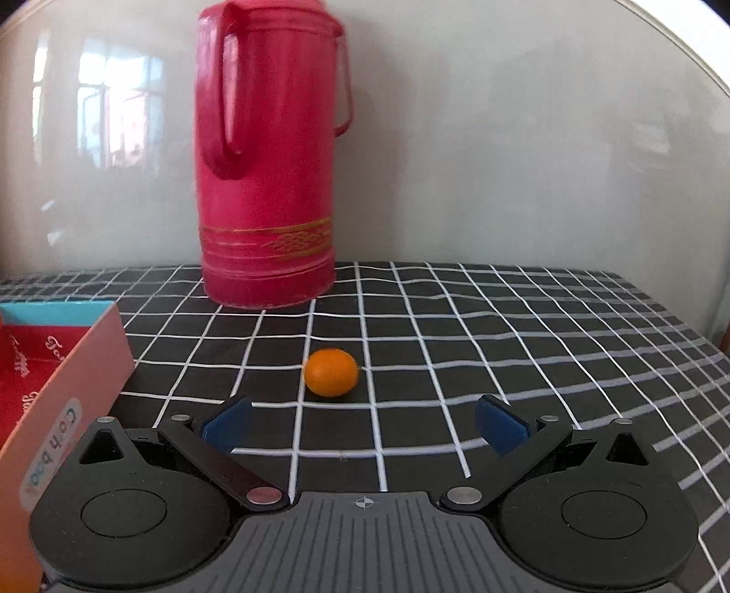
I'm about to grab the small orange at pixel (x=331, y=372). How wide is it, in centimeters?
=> 3.5 cm or so.
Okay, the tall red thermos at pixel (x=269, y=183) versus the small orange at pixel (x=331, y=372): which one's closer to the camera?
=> Pretty sure it's the small orange.
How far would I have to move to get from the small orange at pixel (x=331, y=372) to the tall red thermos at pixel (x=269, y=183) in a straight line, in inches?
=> Close to 6.7 in.
